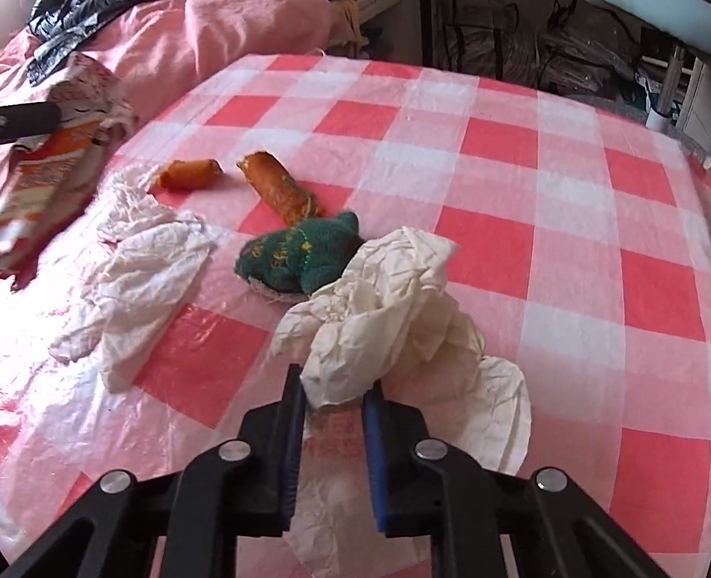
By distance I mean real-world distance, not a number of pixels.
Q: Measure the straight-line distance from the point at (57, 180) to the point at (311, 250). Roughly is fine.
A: 13 cm
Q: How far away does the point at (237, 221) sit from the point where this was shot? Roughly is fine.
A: 23 cm
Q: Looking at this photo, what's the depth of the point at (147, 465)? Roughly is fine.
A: 14 cm
